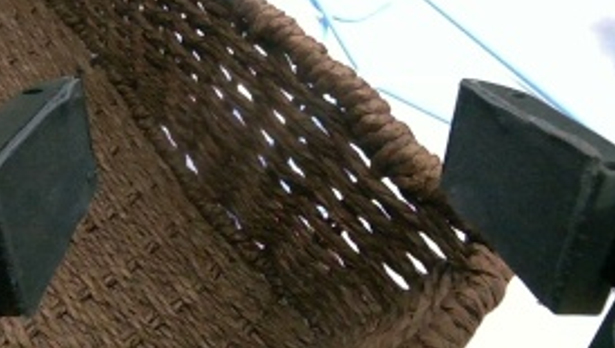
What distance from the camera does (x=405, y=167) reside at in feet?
0.400

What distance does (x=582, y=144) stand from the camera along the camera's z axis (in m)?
0.078

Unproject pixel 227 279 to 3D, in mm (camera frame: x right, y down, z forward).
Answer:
(-35, 45, 208)

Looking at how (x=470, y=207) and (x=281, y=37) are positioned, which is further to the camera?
(x=281, y=37)

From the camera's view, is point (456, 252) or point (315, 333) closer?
point (456, 252)

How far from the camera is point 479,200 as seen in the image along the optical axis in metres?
0.096

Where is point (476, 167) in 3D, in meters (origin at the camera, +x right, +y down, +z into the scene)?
(0.031, -0.001, 0.096)

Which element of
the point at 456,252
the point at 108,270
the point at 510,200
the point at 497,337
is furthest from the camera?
the point at 497,337

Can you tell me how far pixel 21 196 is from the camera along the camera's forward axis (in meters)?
0.072

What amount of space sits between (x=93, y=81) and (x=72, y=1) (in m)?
0.043

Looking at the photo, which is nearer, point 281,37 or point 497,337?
point 281,37

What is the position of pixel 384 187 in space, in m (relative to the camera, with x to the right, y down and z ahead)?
(0.020, 0.003, 0.131)

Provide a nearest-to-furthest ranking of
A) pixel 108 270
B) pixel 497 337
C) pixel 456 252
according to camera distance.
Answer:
1. pixel 456 252
2. pixel 108 270
3. pixel 497 337

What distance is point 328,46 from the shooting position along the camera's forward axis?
0.309m

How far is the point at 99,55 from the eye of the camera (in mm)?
240

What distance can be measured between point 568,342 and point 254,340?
15.5cm

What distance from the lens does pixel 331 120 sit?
134mm

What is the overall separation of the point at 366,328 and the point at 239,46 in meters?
0.097

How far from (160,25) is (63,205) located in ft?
0.359

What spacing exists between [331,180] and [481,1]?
0.300 meters

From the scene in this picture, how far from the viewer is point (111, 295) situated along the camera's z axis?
0.189m

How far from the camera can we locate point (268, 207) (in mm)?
184

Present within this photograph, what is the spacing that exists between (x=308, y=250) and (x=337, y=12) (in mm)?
206
